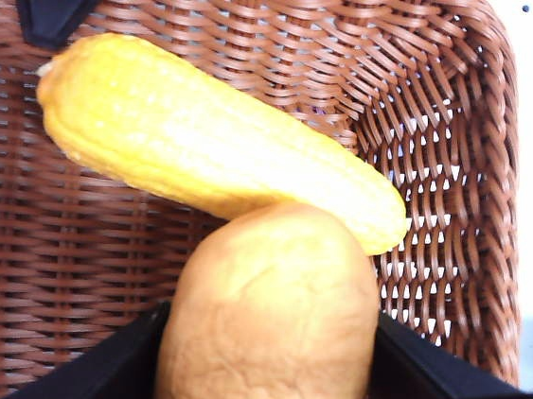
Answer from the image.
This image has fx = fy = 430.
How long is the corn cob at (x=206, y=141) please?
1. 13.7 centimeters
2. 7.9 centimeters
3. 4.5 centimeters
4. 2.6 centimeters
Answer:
1
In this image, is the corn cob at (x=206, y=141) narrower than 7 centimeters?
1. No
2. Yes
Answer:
2
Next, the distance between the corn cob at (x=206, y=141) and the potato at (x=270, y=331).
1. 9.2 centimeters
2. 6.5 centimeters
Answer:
2
